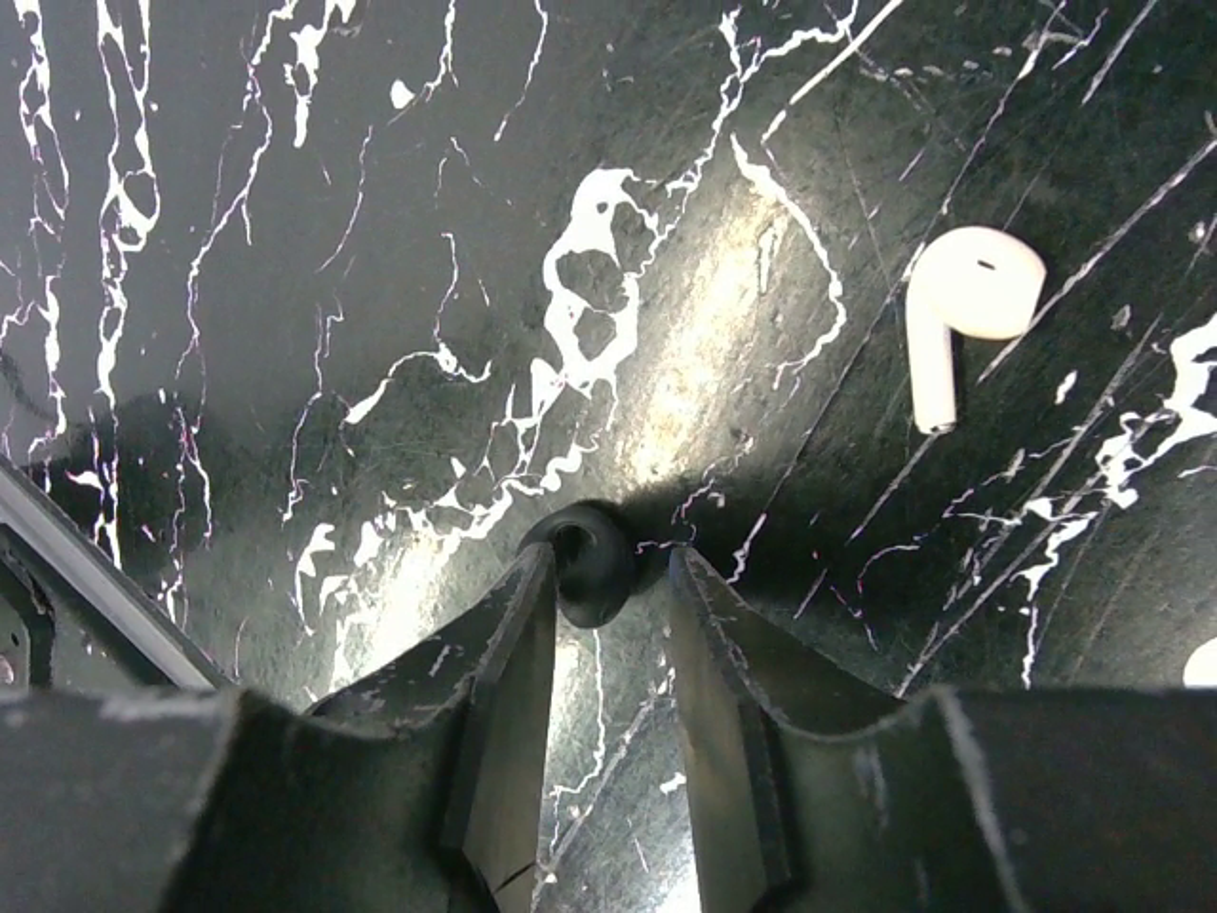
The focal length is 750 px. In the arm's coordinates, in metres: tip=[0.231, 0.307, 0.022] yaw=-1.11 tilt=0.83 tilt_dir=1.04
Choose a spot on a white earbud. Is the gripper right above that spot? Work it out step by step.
White earbud: at (978, 280)
Going straight down, the gripper lands at: (619, 554)
Offset right in the image ≈ 0.063 m
Offset up in the image ≈ 0.053 m
Image right, in the arm's axes = (cos(yaw), sin(yaw)) = (cos(-1.11), sin(-1.11)) = (0.445, -0.896)
Image up, in the arm's axes = (-sin(yaw), cos(yaw)) = (0.896, 0.445)
Move = offset right × image right + offset up × image up = 0.063 × (0.445, -0.896) + 0.053 × (0.896, 0.445) = (0.076, -0.033) m
Target = tip + move = (0.231, 0.307) + (0.076, -0.033) = (0.307, 0.274) m
Length of the move = √(0.076² + (-0.033)²) = 0.083 m
Lined up (within 0.02 m)? 0.083 ≥ 0.02, so no
